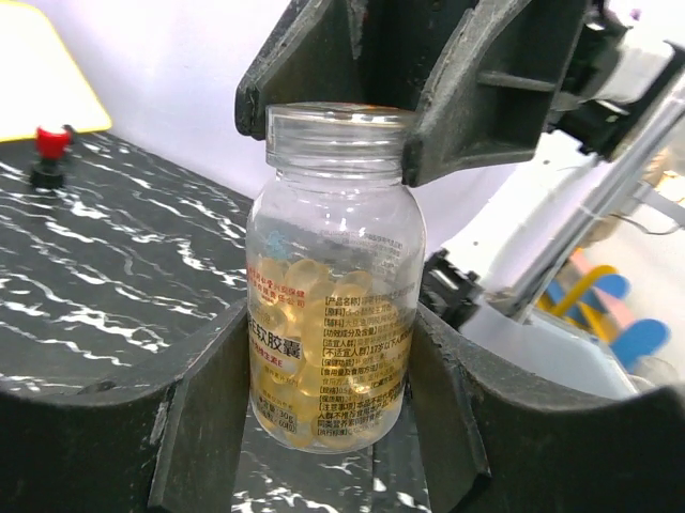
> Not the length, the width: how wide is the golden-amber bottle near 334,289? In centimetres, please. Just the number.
4.6
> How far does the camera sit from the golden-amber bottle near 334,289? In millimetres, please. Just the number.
102
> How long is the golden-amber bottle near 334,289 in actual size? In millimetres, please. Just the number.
91
